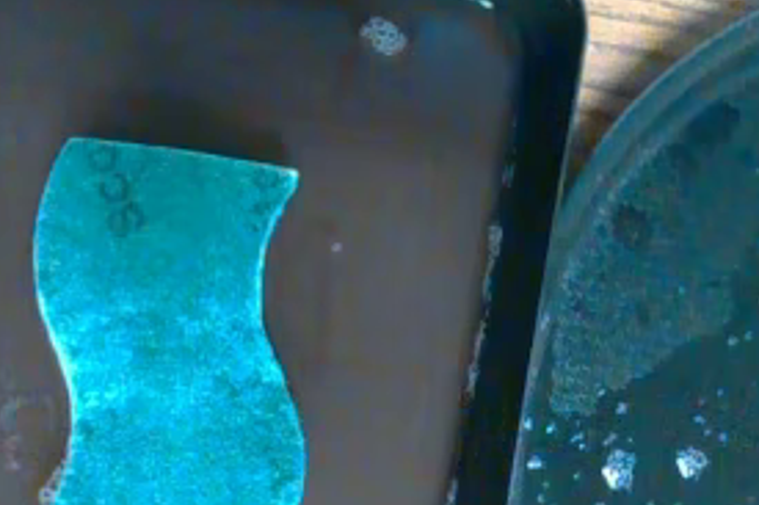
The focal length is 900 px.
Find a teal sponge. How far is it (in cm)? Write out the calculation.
Position in the image: (175, 360)
Opposite edges: (58, 362), (276, 363)
Apparent size = sqrt((276 - 58)^2 + (363 - 362)^2) = 218 px
Physical size ≈ 5.9 cm
Distance = focal length * physical size / apparent size = 900 * 5.9 / 218 = 24.4 cm
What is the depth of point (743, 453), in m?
0.287
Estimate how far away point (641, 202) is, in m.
0.291
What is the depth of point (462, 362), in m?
0.281
